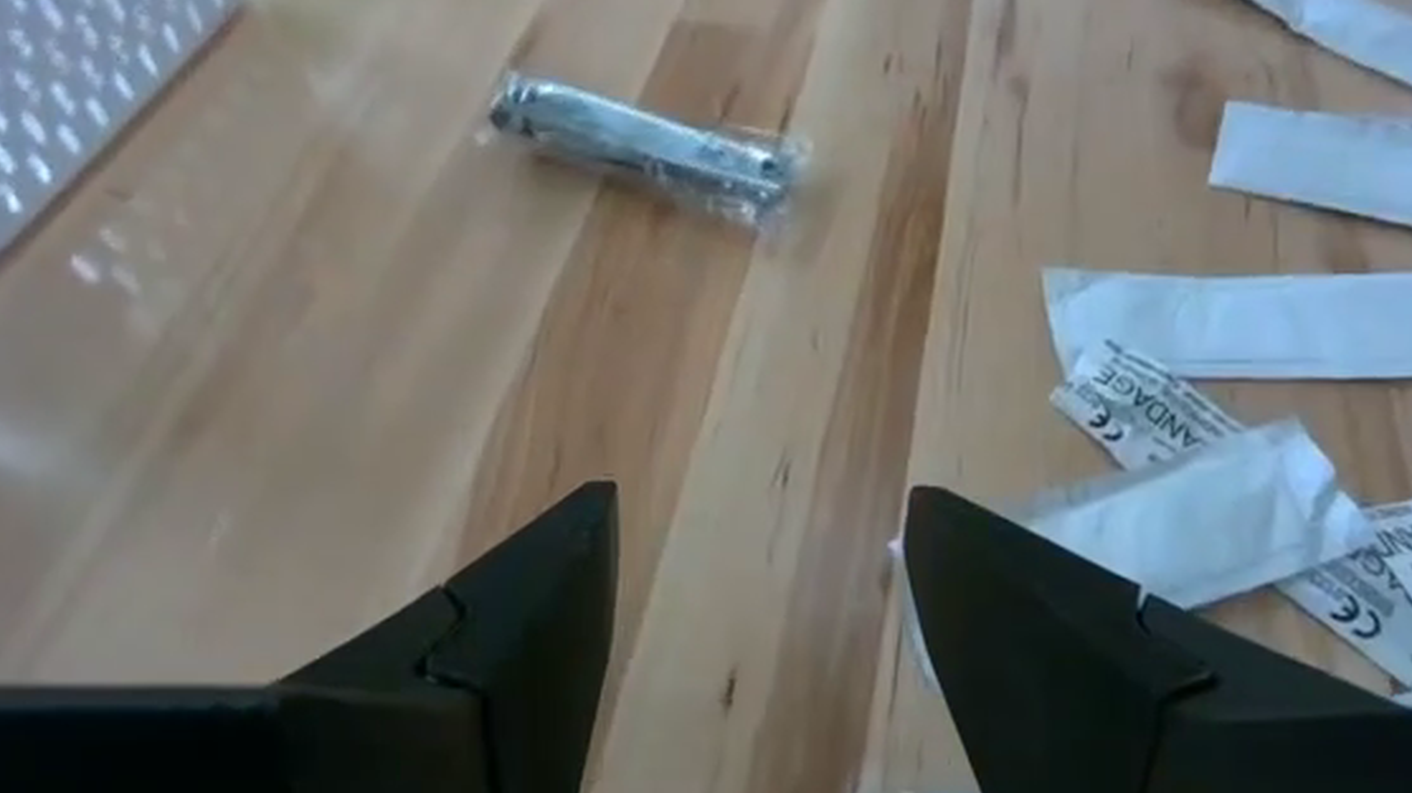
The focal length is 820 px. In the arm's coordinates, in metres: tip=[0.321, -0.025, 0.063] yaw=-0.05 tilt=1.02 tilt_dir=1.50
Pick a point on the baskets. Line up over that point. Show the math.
Baskets: pixel (31, 62)
Where the gripper would land: (740, 670)
Offset right in the picture: about -0.170 m
Offset up in the picture: about 0.133 m
Picture right, in the arm's axes = (cos(yaw), sin(yaw)) = (cos(-0.05), sin(-0.05)) = (0.999, -0.050)
Picture up, in the arm's axes = (-sin(yaw), cos(yaw)) = (0.050, 0.999)
Move = offset right * picture right + offset up * picture up = -0.170 * (0.999, -0.050) + 0.133 * (0.050, 0.999) = (-0.163, 0.141) m
New position = tip + move = (0.321, -0.025) + (-0.163, 0.141) = (0.158, 0.116) m
Distance to move = sqrt((-0.163)^2 + 0.141^2) = 0.216 m
Already lined up (within 0.02 m)? 0.216 >= 0.02, so no
